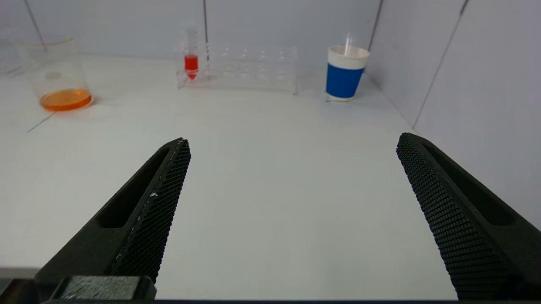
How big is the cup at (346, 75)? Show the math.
Real span: about 10.1 cm
Edges: (345, 101), (348, 49)
Apparent span = sqrt((348 - 345)^2 + (101 - 49)^2) = 52 px
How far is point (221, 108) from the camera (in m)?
0.485
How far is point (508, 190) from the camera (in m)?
0.285
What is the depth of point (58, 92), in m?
0.425
